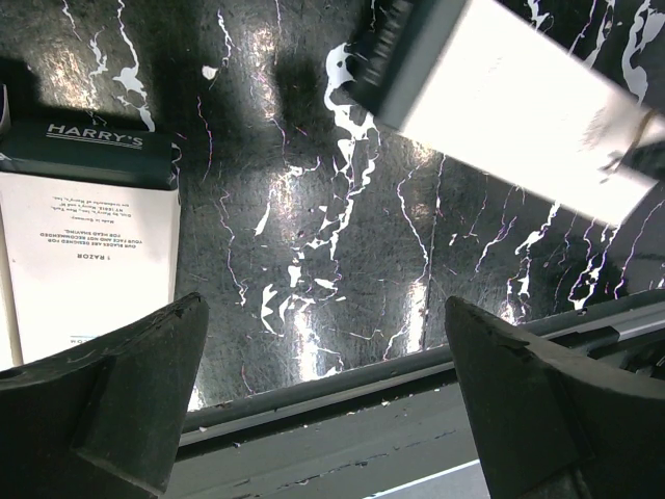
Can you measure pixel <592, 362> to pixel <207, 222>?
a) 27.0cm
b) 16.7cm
b
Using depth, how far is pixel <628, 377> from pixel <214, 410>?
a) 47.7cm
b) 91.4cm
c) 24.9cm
c
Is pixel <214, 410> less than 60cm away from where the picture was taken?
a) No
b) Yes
b
